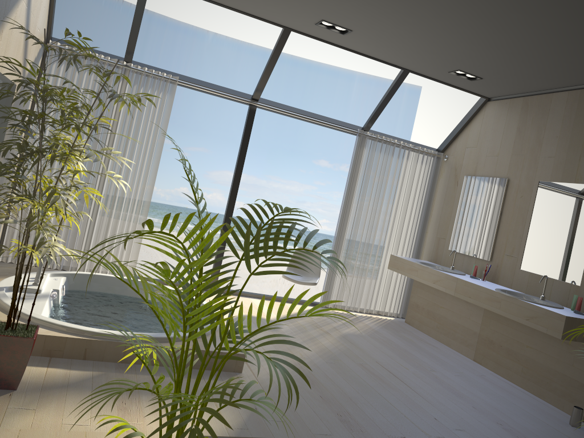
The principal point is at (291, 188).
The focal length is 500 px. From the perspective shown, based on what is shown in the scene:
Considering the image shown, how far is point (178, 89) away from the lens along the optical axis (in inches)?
597

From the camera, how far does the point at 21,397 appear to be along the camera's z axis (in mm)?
2366

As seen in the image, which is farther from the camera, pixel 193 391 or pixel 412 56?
pixel 412 56

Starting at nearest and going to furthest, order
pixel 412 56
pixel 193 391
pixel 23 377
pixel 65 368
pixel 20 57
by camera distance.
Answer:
pixel 193 391
pixel 23 377
pixel 65 368
pixel 20 57
pixel 412 56

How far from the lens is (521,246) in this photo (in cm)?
487

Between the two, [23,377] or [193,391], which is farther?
[23,377]

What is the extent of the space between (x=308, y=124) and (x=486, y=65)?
11556mm

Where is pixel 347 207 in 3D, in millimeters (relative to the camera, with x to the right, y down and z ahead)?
(636, 221, 5832)

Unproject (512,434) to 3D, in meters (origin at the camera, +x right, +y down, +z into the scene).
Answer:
(1.43, 1.59, 3.27)

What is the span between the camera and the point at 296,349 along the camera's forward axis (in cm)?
404

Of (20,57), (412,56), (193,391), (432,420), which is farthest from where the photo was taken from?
(412,56)

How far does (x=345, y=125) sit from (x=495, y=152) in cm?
166

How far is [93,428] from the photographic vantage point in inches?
88.3

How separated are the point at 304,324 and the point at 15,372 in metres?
2.93

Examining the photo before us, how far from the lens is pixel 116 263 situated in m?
4.93

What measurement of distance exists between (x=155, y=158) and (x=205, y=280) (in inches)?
135

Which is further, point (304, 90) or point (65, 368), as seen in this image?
point (304, 90)

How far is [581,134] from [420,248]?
229cm

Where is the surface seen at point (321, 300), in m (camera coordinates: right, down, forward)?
(0.33, 1.27, 5.73)

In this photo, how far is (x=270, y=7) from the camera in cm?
441

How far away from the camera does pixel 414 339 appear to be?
532 centimetres

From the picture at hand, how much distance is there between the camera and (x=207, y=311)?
1.53 m

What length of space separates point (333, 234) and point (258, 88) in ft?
37.1
